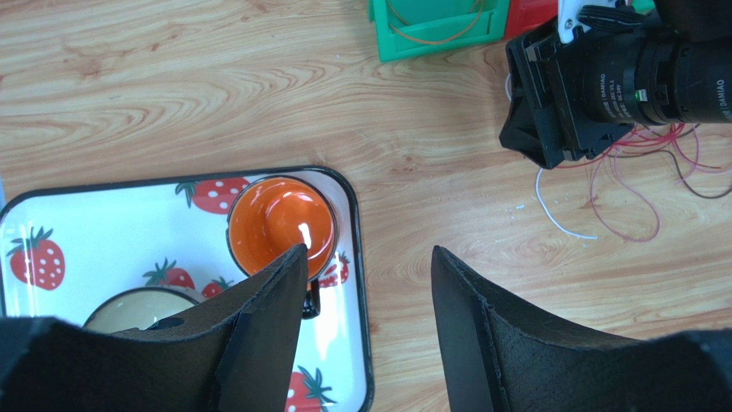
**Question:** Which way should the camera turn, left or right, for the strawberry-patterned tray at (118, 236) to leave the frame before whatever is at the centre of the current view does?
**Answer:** Right.

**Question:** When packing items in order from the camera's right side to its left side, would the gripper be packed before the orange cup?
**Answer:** Yes.

